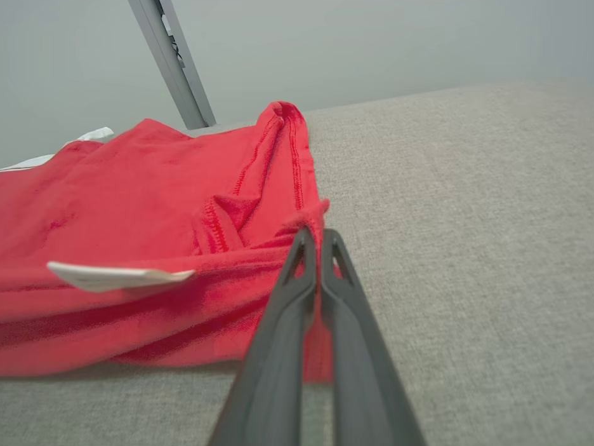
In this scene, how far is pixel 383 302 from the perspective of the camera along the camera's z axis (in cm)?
14.8

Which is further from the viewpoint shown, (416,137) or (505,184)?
(416,137)

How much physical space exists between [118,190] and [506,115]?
33.6 centimetres

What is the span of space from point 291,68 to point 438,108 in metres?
0.366

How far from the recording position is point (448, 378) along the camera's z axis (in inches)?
4.71

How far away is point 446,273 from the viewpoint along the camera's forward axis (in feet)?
0.500

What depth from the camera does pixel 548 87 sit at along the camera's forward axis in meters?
0.294

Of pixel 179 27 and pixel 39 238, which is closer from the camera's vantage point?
pixel 39 238

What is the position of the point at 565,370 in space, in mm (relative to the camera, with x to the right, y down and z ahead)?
(106, 59, 111)

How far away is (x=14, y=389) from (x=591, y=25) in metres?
0.860

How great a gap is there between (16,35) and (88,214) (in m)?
0.549

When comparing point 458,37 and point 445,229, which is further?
point 458,37

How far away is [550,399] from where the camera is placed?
0.106m

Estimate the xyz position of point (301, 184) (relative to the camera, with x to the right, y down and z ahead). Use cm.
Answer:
(0.3, -2.7, 21.9)

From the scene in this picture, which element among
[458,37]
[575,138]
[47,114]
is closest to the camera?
[575,138]

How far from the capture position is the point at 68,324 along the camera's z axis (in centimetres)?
14.8

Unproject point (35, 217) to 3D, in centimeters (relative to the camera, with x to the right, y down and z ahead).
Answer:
(-20.0, -0.4, 24.6)

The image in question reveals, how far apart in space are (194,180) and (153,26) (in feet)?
1.468

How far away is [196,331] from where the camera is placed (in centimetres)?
14.3

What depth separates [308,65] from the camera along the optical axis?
1.879 feet

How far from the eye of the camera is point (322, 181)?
8.95 inches

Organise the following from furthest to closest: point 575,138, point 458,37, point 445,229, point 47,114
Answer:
1. point 47,114
2. point 458,37
3. point 575,138
4. point 445,229

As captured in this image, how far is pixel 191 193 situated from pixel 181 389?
14.1cm
